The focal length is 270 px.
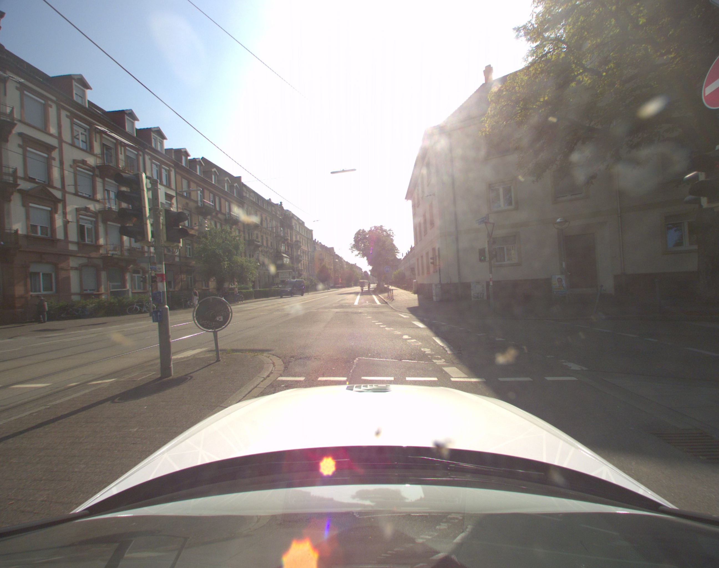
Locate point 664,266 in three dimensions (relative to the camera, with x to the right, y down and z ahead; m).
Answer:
(13.08, -0.69, 11.73)

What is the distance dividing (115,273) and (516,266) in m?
31.1

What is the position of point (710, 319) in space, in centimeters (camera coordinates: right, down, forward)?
(960, 103, 746)

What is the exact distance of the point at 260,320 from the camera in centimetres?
1244

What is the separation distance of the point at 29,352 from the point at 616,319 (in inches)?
688

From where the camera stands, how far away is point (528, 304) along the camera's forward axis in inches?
477

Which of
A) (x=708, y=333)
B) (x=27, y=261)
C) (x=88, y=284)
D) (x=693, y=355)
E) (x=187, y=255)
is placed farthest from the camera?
(x=187, y=255)

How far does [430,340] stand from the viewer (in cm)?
662

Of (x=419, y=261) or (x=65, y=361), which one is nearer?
(x=65, y=361)

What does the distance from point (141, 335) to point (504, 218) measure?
1751 centimetres

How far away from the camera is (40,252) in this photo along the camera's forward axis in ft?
57.9

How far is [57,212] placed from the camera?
1874cm

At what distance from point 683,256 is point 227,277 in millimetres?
35518

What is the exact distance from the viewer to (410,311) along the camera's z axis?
13.7 meters

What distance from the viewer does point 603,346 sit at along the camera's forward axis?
5309mm

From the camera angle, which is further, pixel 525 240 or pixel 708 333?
pixel 525 240

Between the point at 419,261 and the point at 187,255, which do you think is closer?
the point at 419,261

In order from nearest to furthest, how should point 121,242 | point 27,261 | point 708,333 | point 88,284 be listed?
1. point 708,333
2. point 27,261
3. point 88,284
4. point 121,242

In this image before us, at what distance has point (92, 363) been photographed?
19.6 feet

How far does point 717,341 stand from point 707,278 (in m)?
5.90

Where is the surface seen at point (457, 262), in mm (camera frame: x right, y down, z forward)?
(5504, -1169, 15895)

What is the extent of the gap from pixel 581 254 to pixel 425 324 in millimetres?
10680

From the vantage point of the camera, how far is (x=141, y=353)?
22.0 ft
